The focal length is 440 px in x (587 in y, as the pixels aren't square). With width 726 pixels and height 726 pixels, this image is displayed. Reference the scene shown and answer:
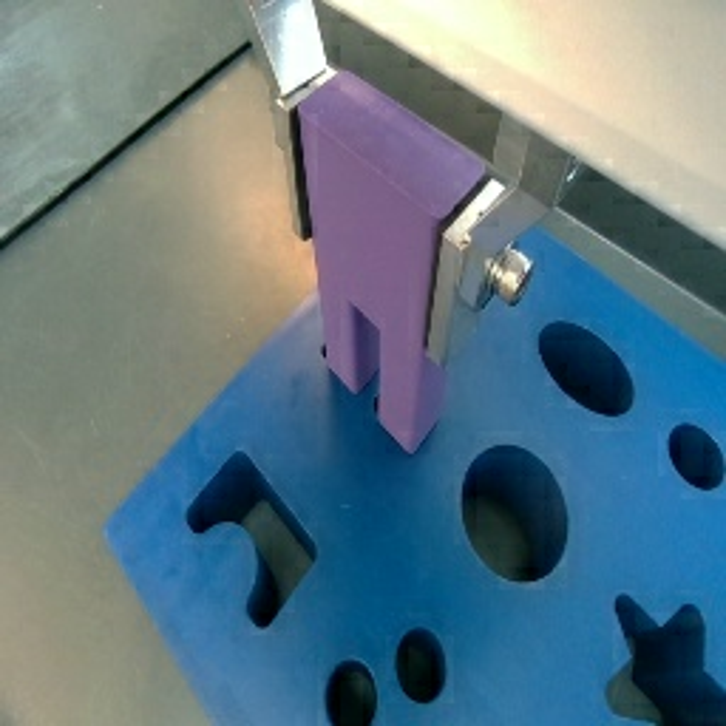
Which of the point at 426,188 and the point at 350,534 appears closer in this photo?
the point at 426,188

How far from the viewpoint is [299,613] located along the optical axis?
16.4 centimetres

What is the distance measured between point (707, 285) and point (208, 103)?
1.231ft

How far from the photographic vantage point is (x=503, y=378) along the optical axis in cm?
20.2

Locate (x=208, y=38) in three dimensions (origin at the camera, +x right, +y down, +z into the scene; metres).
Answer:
(-0.127, -0.211, 0.380)

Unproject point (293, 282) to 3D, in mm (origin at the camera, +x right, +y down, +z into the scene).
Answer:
(-40, -39, 289)

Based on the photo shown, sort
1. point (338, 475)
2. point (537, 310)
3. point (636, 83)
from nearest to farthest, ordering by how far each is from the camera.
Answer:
point (636, 83), point (338, 475), point (537, 310)

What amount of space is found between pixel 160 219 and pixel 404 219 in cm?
25.9

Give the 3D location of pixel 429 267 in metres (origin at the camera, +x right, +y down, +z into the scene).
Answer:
(0.019, -0.018, 0.114)

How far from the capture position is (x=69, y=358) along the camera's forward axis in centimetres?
27.1

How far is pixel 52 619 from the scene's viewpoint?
211 mm

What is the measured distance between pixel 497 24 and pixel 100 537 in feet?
0.800

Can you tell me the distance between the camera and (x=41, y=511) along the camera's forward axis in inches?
9.16

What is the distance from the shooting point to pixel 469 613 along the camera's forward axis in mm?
163

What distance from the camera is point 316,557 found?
183mm

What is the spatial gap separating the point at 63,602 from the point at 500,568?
213 mm

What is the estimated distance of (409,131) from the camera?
0.116 m

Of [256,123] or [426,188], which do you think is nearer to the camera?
[426,188]

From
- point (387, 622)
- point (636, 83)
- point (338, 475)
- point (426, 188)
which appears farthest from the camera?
point (338, 475)

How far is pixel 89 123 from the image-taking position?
334mm

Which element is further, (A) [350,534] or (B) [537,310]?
(B) [537,310]

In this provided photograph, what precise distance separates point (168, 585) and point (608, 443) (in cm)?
18.5

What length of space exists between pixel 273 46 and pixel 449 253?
0.065m
